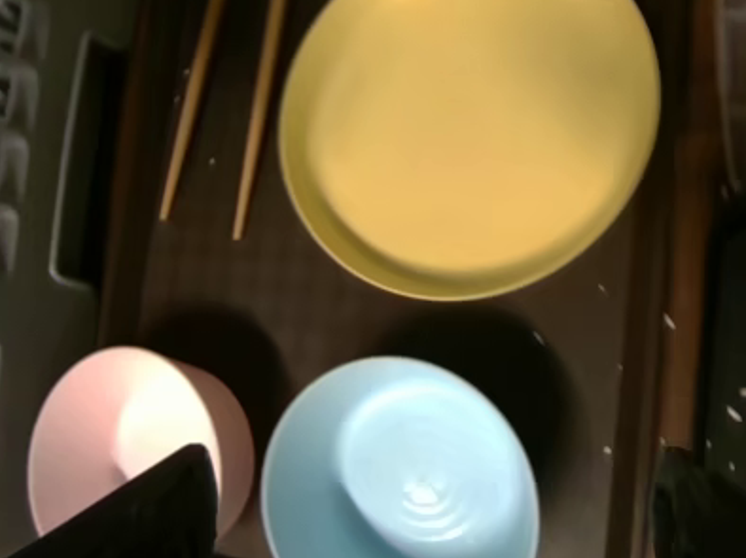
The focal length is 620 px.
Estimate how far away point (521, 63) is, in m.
0.304
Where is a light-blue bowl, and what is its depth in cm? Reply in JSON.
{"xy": [400, 488], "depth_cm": 29.6}
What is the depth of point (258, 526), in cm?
32.2
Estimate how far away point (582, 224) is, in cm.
28.6
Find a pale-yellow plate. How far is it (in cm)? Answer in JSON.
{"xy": [472, 104], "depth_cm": 31.0}
